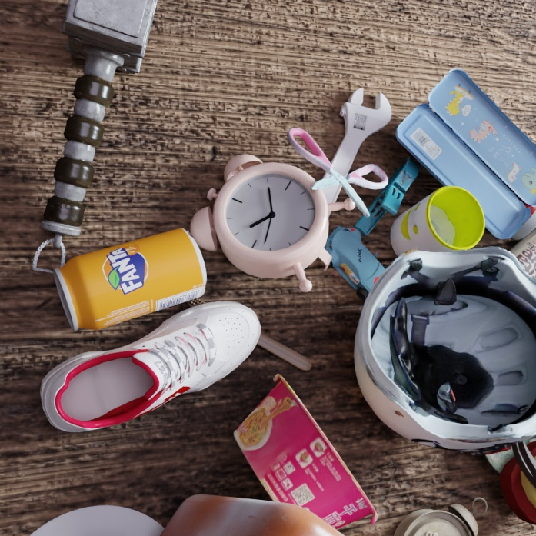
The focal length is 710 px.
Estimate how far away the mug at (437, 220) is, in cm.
90.3
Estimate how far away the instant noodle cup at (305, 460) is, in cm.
73.9
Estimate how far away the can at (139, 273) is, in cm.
74.9
